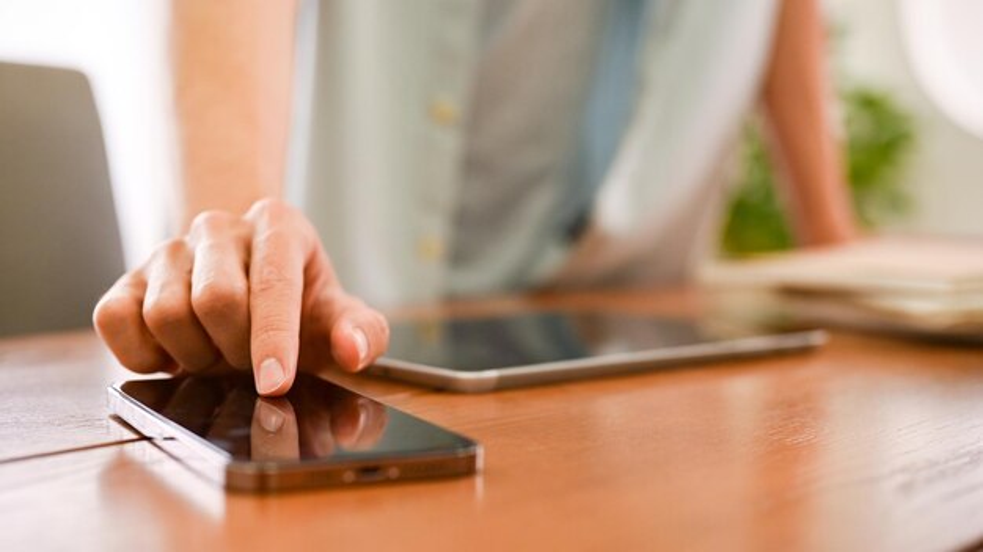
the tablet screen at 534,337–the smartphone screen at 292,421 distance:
9 inches
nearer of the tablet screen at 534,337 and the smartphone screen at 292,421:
the smartphone screen
